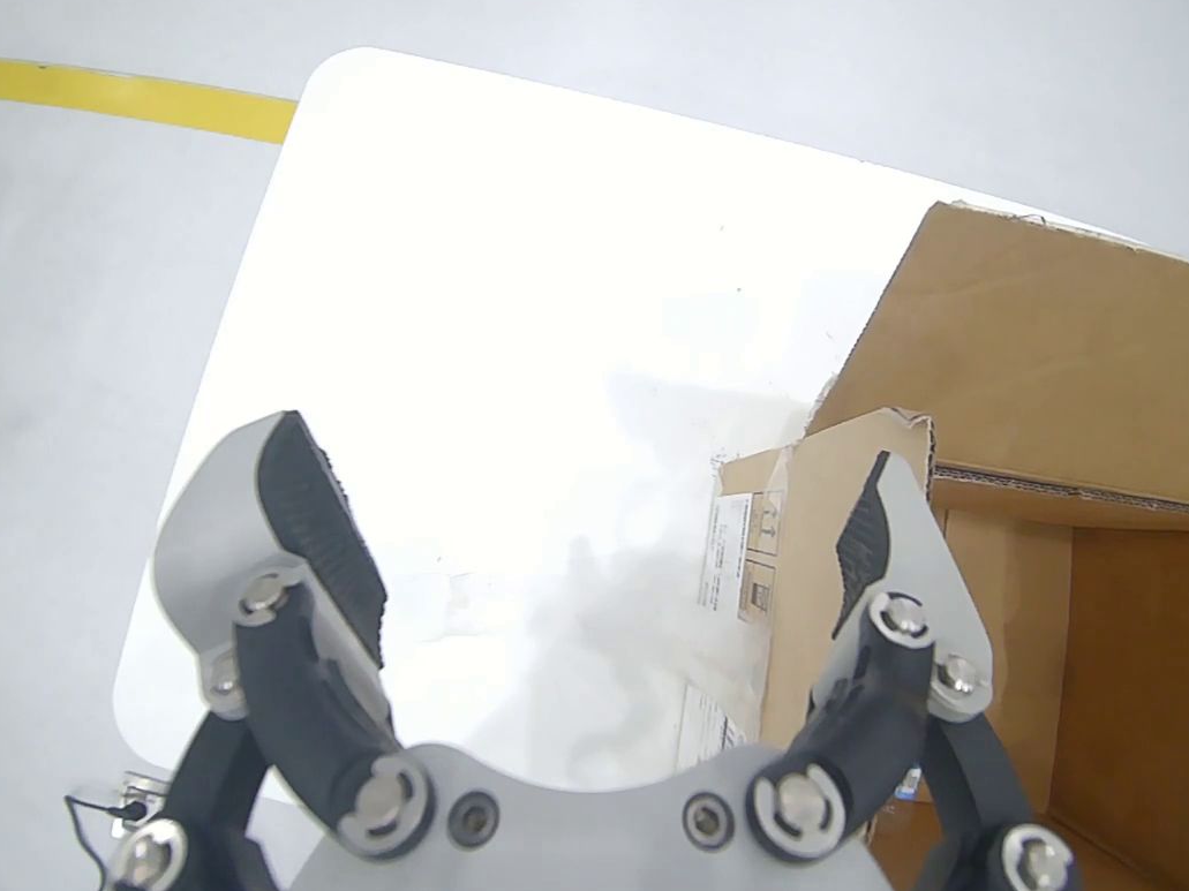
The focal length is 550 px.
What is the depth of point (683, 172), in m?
0.450
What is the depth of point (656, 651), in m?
0.404
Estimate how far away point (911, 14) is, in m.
1.186
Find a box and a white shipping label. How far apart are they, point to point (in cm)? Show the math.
Box: at (1130, 440), depth ≈ 24.0 cm
White shipping label: at (721, 584), depth ≈ 38.0 cm
Difference across the image ≈ 18.9 cm
Depth difference = 38.0 - 24.0 = 14.0 cm
Distance = sqrt(difference across the image^2 + depth difference^2) = sqrt(18.9^2 + 14.0^2) = 23.5 cm
